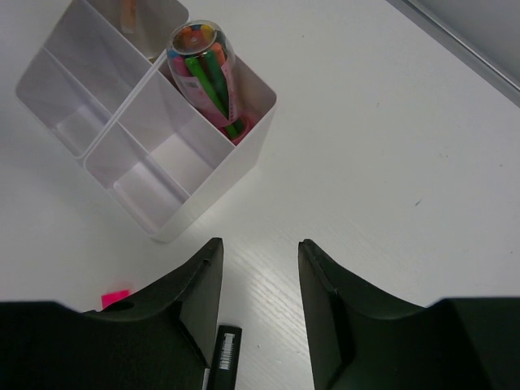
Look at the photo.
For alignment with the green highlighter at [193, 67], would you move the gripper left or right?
left

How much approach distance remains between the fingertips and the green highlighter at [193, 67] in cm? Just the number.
13.3

